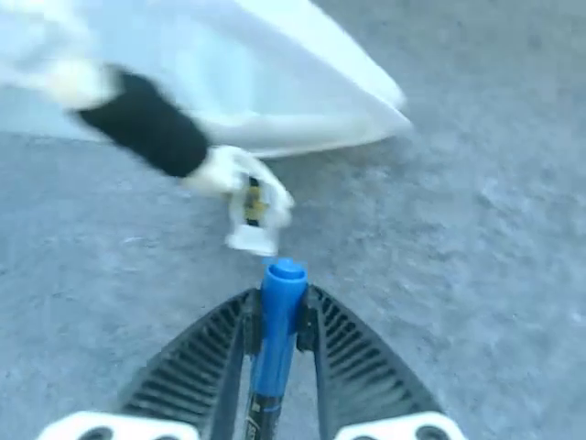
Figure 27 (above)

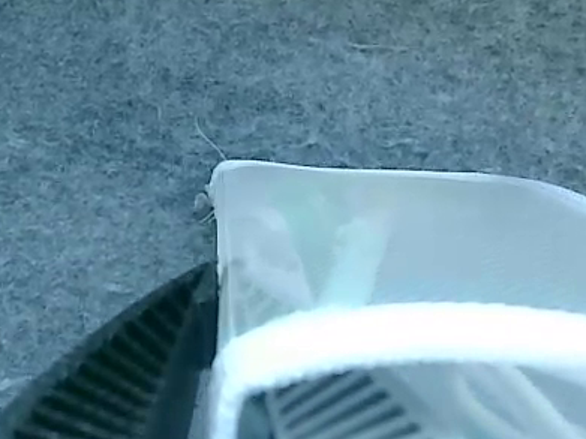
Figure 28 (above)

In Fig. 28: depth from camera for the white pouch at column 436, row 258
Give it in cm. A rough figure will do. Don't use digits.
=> twenty-three centimetres
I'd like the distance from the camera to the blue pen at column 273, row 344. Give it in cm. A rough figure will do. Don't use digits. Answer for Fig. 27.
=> twelve centimetres
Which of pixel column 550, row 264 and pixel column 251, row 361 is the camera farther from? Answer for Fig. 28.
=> pixel column 550, row 264
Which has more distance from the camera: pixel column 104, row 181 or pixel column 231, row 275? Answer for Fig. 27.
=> pixel column 104, row 181
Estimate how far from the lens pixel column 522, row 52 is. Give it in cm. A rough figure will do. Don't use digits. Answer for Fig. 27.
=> twenty-four centimetres
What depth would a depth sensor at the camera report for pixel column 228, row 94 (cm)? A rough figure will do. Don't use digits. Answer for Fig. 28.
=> twenty-four centimetres
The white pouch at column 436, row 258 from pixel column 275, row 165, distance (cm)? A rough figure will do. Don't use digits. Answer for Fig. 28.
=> six centimetres
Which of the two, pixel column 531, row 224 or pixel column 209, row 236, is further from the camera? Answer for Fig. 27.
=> pixel column 209, row 236
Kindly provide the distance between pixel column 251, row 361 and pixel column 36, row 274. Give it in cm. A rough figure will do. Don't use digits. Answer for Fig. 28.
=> sixteen centimetres
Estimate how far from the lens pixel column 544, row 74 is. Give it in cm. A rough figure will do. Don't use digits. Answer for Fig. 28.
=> twenty-five centimetres
